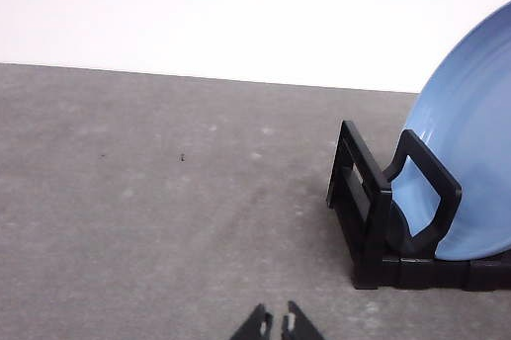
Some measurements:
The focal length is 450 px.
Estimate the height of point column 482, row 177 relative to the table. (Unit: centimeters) 6.5
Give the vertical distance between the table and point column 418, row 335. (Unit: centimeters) 0.0
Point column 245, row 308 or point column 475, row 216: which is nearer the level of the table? point column 245, row 308
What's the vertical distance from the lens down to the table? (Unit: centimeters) 20.8
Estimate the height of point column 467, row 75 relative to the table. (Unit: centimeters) 11.7
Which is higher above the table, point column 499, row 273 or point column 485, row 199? point column 485, row 199
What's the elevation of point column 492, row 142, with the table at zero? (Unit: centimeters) 8.6
